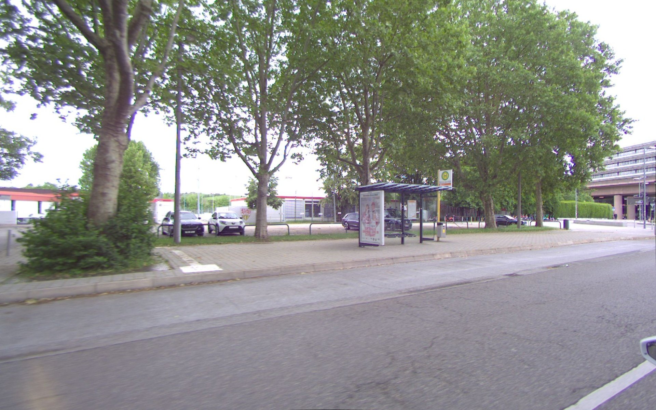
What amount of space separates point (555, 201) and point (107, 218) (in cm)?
8060

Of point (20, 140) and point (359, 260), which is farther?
point (20, 140)

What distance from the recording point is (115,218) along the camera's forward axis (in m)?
8.30

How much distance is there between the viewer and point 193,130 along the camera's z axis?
1864 centimetres

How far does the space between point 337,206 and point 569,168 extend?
26.2m

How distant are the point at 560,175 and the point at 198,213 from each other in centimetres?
5783

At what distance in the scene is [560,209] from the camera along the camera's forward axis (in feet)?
242

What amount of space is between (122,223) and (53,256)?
5.01ft

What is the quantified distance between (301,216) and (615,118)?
3512cm

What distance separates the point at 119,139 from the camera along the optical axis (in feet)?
29.0

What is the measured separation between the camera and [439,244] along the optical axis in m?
14.1

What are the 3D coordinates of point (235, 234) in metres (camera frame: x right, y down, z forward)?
(-5.40, 1.50, 19.20)

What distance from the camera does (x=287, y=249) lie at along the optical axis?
38.4 feet

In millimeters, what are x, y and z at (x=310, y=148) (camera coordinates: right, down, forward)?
(-1321, -3726, 22280)

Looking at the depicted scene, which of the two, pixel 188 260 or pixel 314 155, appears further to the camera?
pixel 314 155

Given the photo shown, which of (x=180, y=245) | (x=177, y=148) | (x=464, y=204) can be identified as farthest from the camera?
(x=464, y=204)

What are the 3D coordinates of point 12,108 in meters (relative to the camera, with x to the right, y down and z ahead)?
(-26.46, -7.96, 28.01)

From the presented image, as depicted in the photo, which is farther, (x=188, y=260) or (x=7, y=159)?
(x=7, y=159)

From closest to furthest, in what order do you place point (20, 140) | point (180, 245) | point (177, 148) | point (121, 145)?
1. point (121, 145)
2. point (180, 245)
3. point (177, 148)
4. point (20, 140)

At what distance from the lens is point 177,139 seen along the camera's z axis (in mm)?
16015

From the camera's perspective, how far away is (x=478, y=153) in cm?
2771

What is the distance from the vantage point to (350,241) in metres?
14.4

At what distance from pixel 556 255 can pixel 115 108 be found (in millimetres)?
15212
